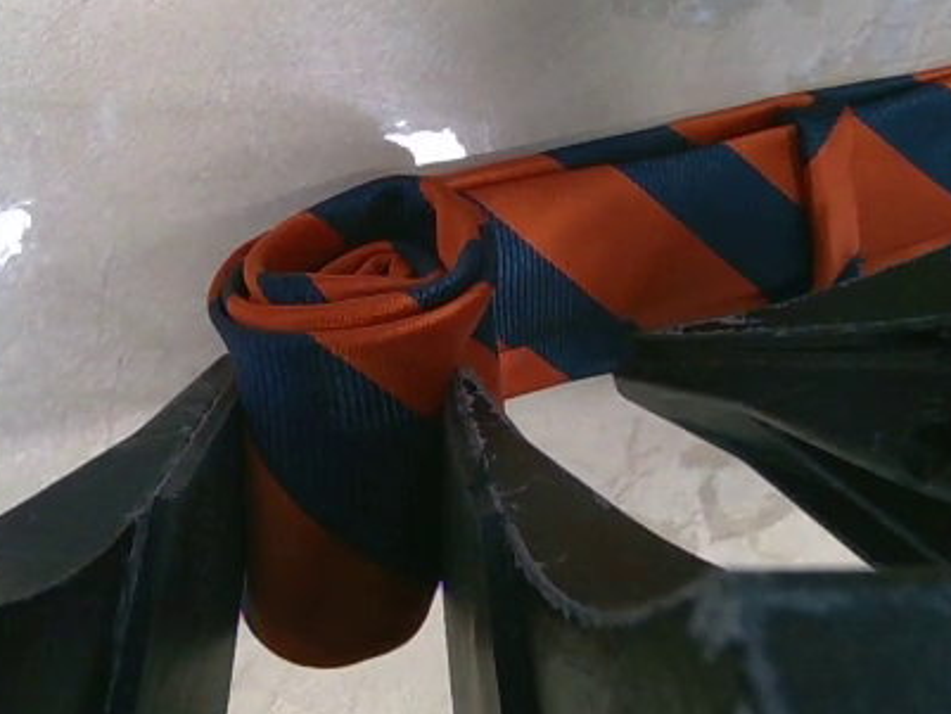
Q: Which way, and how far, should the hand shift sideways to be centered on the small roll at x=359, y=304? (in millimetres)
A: 3 millimetres to the right
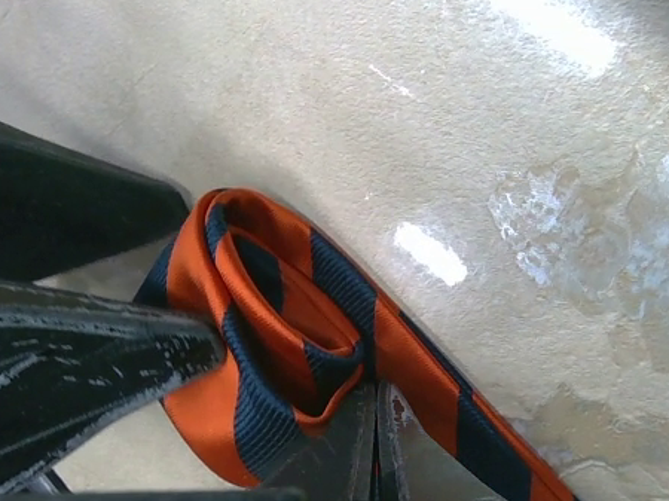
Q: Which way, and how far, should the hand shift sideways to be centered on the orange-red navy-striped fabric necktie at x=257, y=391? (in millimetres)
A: 25 millimetres to the left
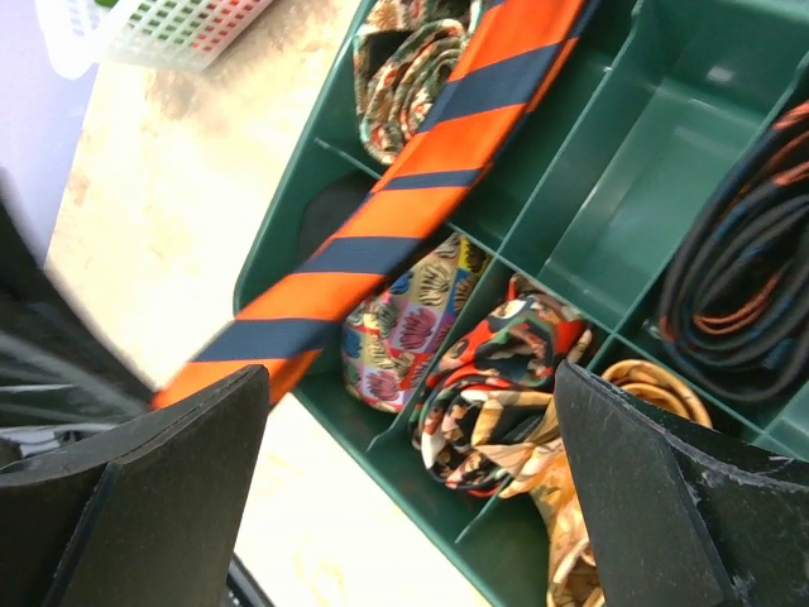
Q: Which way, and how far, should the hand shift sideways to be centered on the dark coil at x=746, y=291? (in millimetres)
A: 122 millimetres to the right
